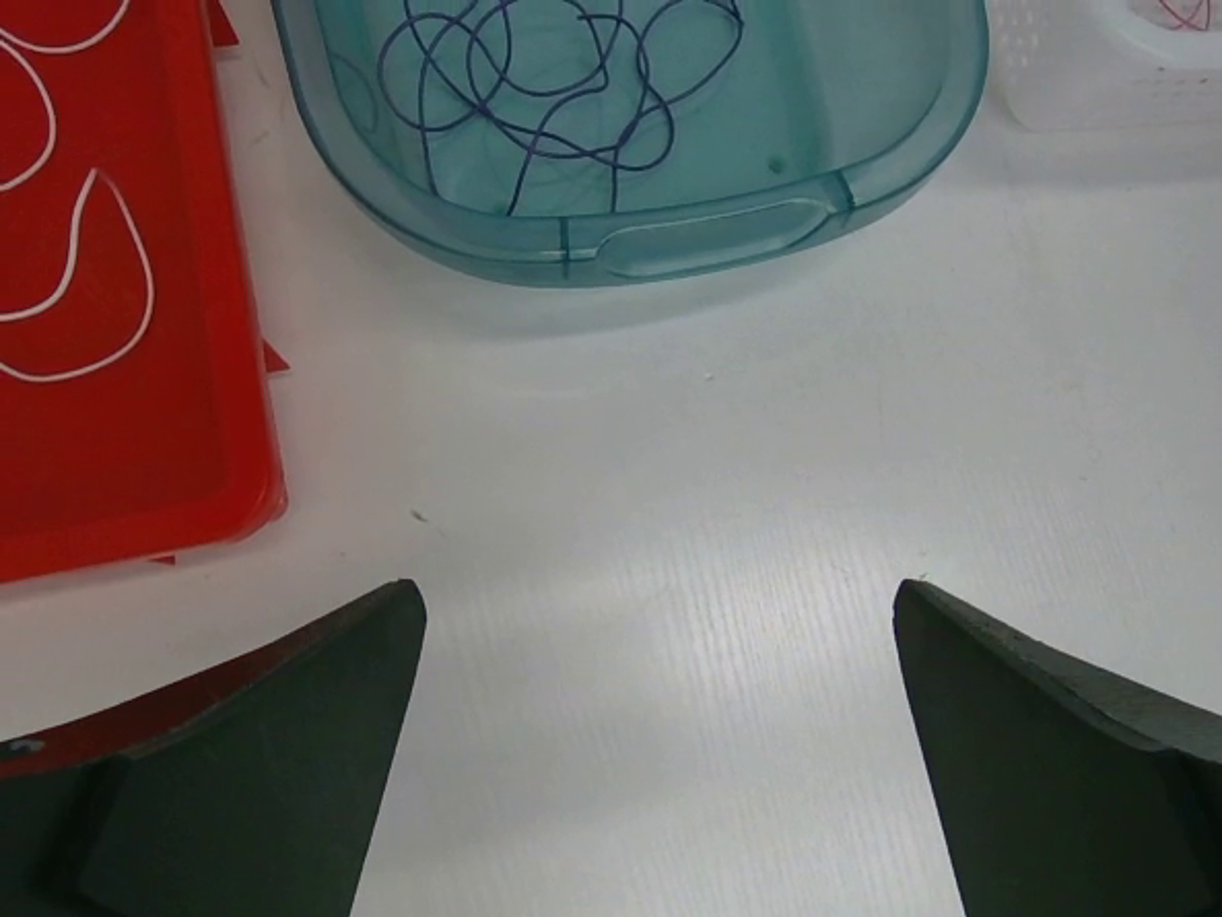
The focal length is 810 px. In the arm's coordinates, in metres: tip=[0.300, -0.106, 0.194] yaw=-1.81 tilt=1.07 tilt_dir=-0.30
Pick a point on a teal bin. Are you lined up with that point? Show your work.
Teal bin: at (839, 102)
Spot straight below the gripper: (611, 630)
Error right in the picture ≈ 0.103 m
Error up in the picture ≈ 0.244 m
Picture right, in the arm's axes = (cos(yaw), sin(yaw)) = (cos(-1.81), sin(-1.81)) = (-0.237, -0.972)
Picture up, in the arm's axes = (-sin(yaw), cos(yaw)) = (0.972, -0.237)
Move = error right × picture right + error up × picture up = 0.103 × (-0.237, -0.972) + 0.244 × (0.972, -0.237) = (0.213, -0.158) m
Target = tip + move = (0.300, -0.106) + (0.213, -0.158) = (0.513, -0.264) m
Length of the move = √(0.213² + (-0.158)²) = 0.265 m
Lined up (within 0.02 m)? 0.265 ≥ 0.02, so no
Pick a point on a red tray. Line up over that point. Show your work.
Red tray: at (139, 458)
Spot straight below the gripper: (611, 630)
Error right in the picture ≈ -0.184 m
Error up in the picture ≈ 0.064 m
Picture right, in the arm's axes = (cos(yaw), sin(yaw)) = (cos(-1.81), sin(-1.81)) = (-0.237, -0.972)
Picture up, in the arm's axes = (-sin(yaw), cos(yaw)) = (0.972, -0.237)
Move = error right × picture right + error up × picture up = -0.184 × (-0.237, -0.972) + 0.064 × (0.972, -0.237) = (0.106, 0.164) m
Target = tip + move = (0.300, -0.106) + (0.106, 0.164) = (0.406, 0.058) m
Length of the move = √(0.106² + 0.164²) = 0.195 m
Lined up before the move (within 0.02 m)? 0.195 ≥ 0.02, so no
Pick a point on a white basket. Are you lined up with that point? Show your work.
White basket: at (1082, 62)
Spot straight below the gripper: (611, 630)
Error right in the picture ≈ 0.178 m
Error up in the picture ≈ 0.217 m
Picture right, in the arm's axes = (cos(yaw), sin(yaw)) = (cos(-1.81), sin(-1.81)) = (-0.237, -0.972)
Picture up, in the arm's axes = (-sin(yaw), cos(yaw)) = (0.972, -0.237)
Move = error right × picture right + error up × picture up = 0.178 × (-0.237, -0.972) + 0.217 × (0.972, -0.237) = (0.169, -0.224) m
Target = tip + move = (0.300, -0.106) + (0.169, -0.224) = (0.469, -0.330) m
Length of the move = √(0.169² + (-0.224)²) = 0.281 m
Lined up (within 0.02 m)? 0.281 ≥ 0.02, so no
